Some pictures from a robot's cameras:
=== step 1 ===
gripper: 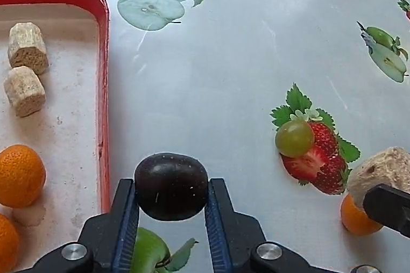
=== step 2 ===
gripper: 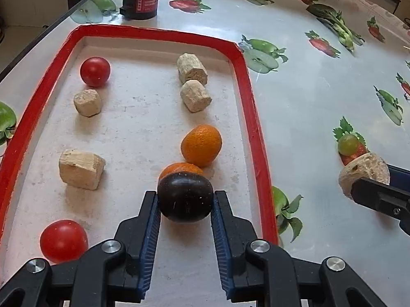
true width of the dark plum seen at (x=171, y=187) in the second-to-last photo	0.026 m
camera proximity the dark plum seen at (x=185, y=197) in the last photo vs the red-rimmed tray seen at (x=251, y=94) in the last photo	the dark plum
